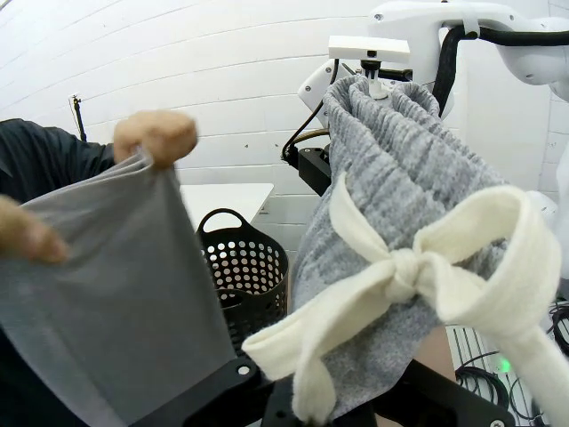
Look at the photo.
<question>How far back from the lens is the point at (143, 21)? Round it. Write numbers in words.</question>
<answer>one hundred forty-six centimetres</answer>
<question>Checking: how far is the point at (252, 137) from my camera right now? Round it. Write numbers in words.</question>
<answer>one hundred seventy centimetres</answer>
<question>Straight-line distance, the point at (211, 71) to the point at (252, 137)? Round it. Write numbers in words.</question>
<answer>forty-three centimetres</answer>
